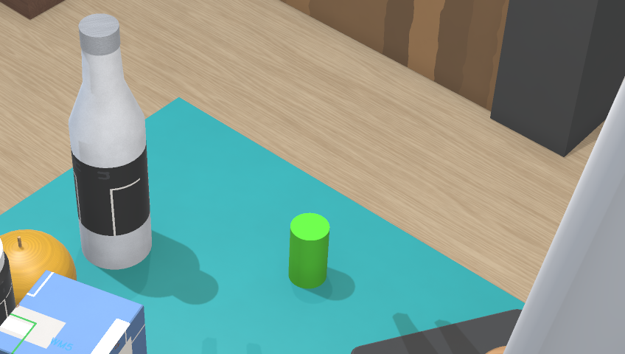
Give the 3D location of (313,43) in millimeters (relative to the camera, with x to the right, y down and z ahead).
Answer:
(2, -255, 2616)

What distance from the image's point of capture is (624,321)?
1.535 feet

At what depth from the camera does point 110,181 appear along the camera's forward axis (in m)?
1.08

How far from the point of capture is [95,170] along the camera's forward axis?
3.534ft

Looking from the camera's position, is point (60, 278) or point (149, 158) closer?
point (60, 278)

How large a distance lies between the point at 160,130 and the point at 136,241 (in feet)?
0.58

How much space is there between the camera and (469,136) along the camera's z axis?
243.3 centimetres

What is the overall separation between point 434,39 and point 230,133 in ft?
4.10

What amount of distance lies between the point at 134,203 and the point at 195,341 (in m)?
0.12

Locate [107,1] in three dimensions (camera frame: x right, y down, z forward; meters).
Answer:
(-0.403, -0.345, 2.692)

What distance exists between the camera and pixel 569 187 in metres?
2.34

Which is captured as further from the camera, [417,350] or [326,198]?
[326,198]

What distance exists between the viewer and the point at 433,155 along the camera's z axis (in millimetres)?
2391

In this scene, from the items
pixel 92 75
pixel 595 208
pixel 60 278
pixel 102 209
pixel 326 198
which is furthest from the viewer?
pixel 326 198

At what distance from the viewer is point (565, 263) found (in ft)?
1.57

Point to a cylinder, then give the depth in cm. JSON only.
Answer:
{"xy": [308, 250], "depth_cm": 111.3}

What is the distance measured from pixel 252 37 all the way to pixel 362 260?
150.0cm

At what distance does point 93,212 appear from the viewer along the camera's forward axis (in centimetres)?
111.0
